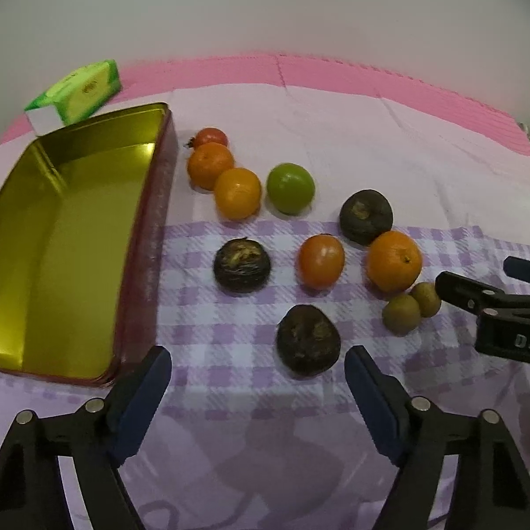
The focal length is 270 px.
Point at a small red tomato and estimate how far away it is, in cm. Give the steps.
Position in the image: (320, 257)
Edges: (321, 234), (321, 289)
Size in pixels = 289 − 234 = 55 px
Physical size ≈ 3.3 cm
Depth = focal length × physical size / size in pixels = 270 × 3.3 / 55 = 16.2 cm
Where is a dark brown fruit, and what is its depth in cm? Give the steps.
Position in the image: (308, 342)
Edges: (283, 318), (331, 366)
Size in pixels = √((331 − 283)² + (366 − 318)²) = 68 px
Physical size ≈ 3.6 cm
Depth = focal length × physical size / size in pixels = 270 × 3.6 / 68 = 14.3 cm
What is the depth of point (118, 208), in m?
0.202
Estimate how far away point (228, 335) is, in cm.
16.1
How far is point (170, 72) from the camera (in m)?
0.335
